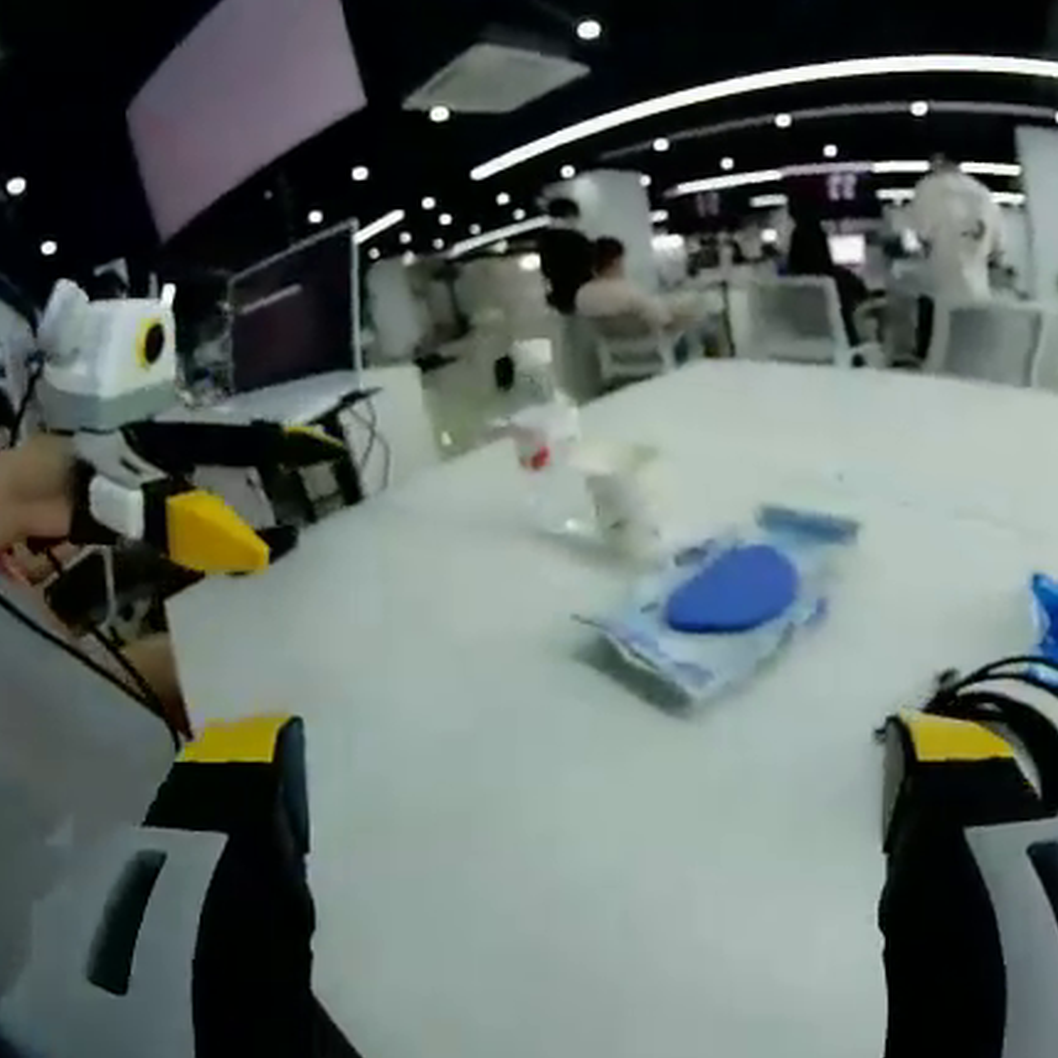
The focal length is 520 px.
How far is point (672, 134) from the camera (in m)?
4.562
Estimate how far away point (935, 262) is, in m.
1.834
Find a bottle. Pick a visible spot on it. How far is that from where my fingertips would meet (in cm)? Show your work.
Where the fingertips would meet: pixel (633, 709), depth: about 12.8 cm
Bottle: pixel (543, 425), depth: about 44.1 cm
Ahead = object depth - fingertip depth = 44.1 - 12.8 = 31.3 cm
Right of the fingertips: about -5.0 cm
Down from the fingertips: about -11.5 cm
Straight-line distance = sqrt(ahead^2 + right^2 + down^2) = sqrt(31.3^2 + (-5.0)^2 + (-11.5)^2) = 33.7 cm
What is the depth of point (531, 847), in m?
0.196
